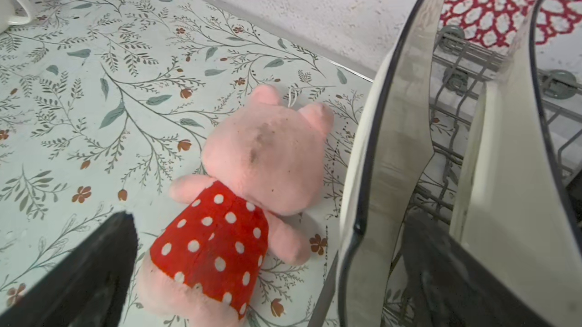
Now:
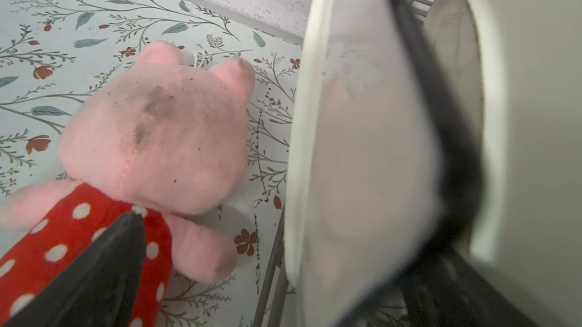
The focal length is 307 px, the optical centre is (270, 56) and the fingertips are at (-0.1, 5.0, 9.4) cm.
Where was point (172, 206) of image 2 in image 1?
[270, 207]
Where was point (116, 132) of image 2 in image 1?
[239, 151]
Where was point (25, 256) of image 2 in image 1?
[191, 218]
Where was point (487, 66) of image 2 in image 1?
[480, 158]
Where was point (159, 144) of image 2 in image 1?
[264, 164]
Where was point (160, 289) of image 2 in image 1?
[259, 259]
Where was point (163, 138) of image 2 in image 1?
[267, 161]
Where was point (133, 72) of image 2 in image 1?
[248, 108]
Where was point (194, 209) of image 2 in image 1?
[283, 212]
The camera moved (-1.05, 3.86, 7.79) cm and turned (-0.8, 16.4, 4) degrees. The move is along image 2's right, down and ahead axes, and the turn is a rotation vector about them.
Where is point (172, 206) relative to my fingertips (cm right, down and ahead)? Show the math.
Same point in image 1: (270, 207)
Lens distortion: small, but non-square pixels can throw off triangulation
Depth by eye ≈ 17.1 cm
Right of the camera ≈ -5.5 cm
Down from the camera ≈ 7.9 cm
From the fingertips = (right, down, depth) − fingertips = (-5.5, 7.9, 17.1) − (-0.1, 5.0, 9.4) = (-5.4, 2.9, 7.7) cm
Would closing now pinch that exact spot? no
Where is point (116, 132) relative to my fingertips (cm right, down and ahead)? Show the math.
Same point in image 1: (239, 151)
Lens distortion: small
Corrected for the turn = (239, 151) rotated by (0.8, -16.4, -4) degrees = (153, 158)
Disparity in x = 153 − 116 = 37 px
Pixels from centre = 153 − 270 = -117 px
Depth = (focal length × move right − pixels from centre × move ahead) / disparity = (307 × (-1.05) − (-117) × 7.79) / 37 = (-322.35 − (-911.43)) / 37 = 589.08 / 37 = 15.9 cm
Right of the camera ≈ -8.0 cm
Down from the camera ≈ 3.7 cm
From the fingertips = (right, down, depth) − fingertips = (-8.0, 3.7, 15.9) − (-0.1, 5.0, 9.4) = (-7.9, -1.3, 6.5) cm
Would closing now pinch that exact spot? no
